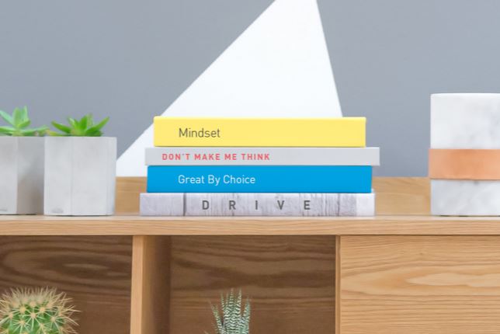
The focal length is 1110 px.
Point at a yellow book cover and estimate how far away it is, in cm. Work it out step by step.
Location: (261, 132)
Edges: (155, 130), (365, 132)
Span in the image = sqrt((365 - 155)^2 + (132 - 130)^2) = 210 px
Real span: about 20.8 cm
Distance from the camera = focal length * real span / span in the image = 1110 * 20.8 / 210 = 109.9 cm
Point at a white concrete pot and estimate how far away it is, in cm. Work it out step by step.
Location: (80, 175)
Edges: (75, 215), (84, 137)
Span in the image = sqrt((84 - 75)^2 + (215 - 137)^2) = 79 px
Real span: about 7.8 cm
Distance from the camera = focal length * real span / span in the image = 1110 * 7.8 / 79 = 109.6 cm
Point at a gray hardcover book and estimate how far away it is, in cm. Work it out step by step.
Location: (262, 156)
Edges: (146, 156), (379, 156)
Span in the image = 379 - 146 = 233 px
Real span: about 23.0 cm
Distance from the camera = focal length * real span / span in the image = 1110 * 23.0 / 233 = 109.6 cm
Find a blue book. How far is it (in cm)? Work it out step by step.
Location: (259, 179)
Edges: (147, 178), (371, 179)
Span in the image = sqrt((371 - 147)^2 + (179 - 178)^2) = 224 px
Real span: about 22.1 cm
Distance from the camera = focal length * real span / span in the image = 1110 * 22.1 / 224 = 109.5 cm
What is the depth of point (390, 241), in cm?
103.4
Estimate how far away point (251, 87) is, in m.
1.256
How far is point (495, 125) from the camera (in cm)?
110.1
